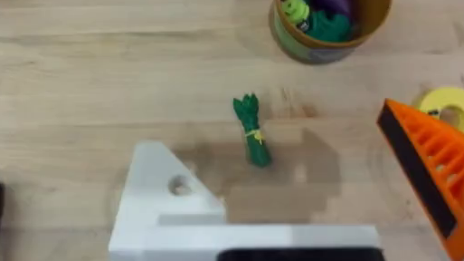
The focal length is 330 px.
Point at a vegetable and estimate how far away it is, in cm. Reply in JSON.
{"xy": [251, 130], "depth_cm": 45.7}
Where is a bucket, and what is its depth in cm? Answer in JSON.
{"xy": [329, 0], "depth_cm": 45.8}
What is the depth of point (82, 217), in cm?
43.6
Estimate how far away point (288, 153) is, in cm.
45.1
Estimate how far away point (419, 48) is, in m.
0.485
